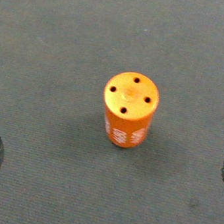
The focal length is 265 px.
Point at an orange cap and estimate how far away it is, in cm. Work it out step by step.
Pixel: (130, 108)
Opposite edges: (105, 109), (155, 109)
Size in pixels = 155 - 105 = 50 px
Real size ~ 4.1 cm
Distance = focal length * real size / size in pixels = 265 * 4.1 / 50 = 21.7 cm
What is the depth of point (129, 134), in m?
0.232
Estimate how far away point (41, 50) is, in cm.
35.0
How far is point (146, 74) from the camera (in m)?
0.316
